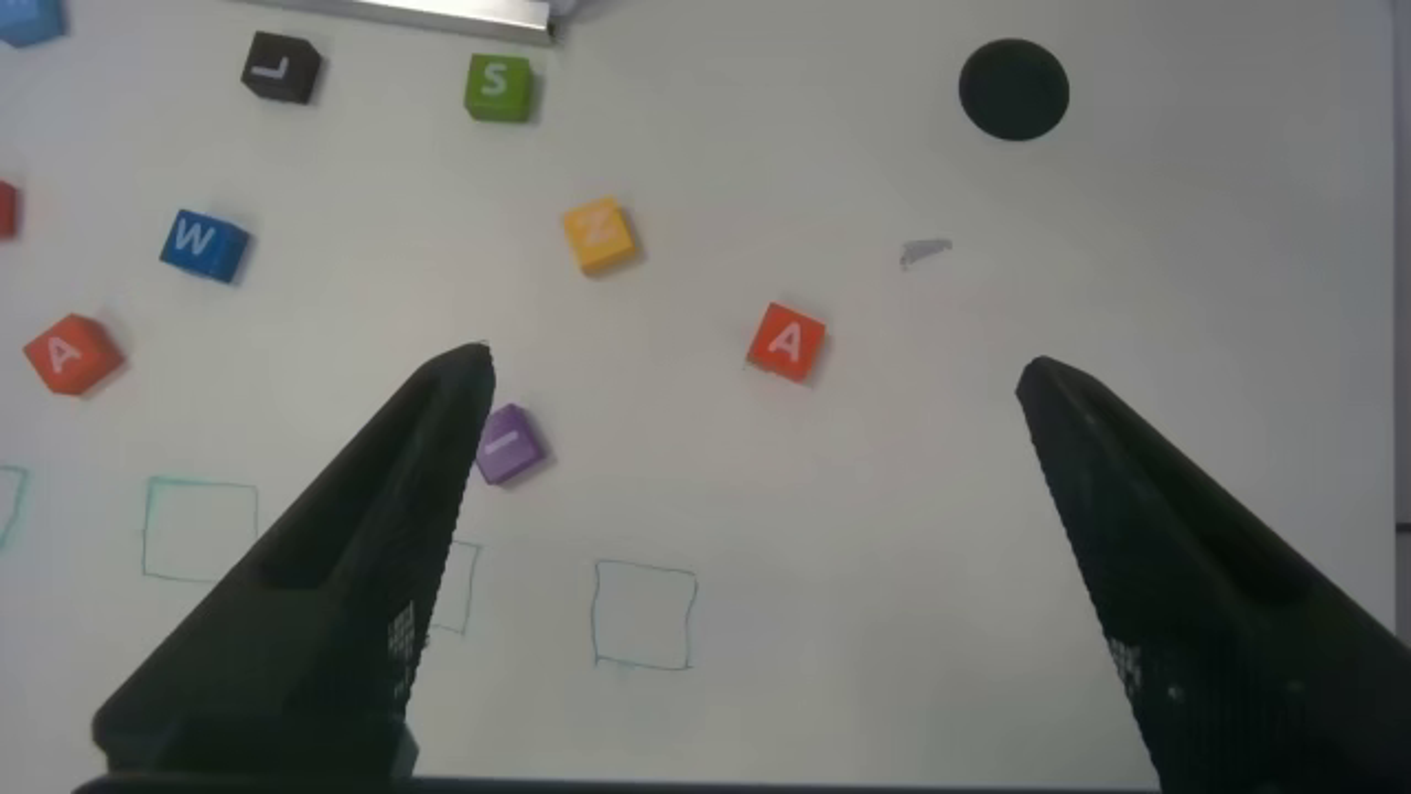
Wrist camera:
<question>Moving the purple block at (512, 451) toward the green square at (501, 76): up or down, as seen in the picture?</question>
<answer>Up</answer>
<question>Does the yellow block at (596, 223) need to move down or up in the image so that it reaches the purple block at (512, 451)?</question>
<answer>Down</answer>
<question>The yellow block at (596, 223) narrower than 6 cm?</question>
<answer>Yes</answer>
<question>Is the gripper opening of 6 cm wide enough to fit around the green square?</question>
<answer>Yes</answer>
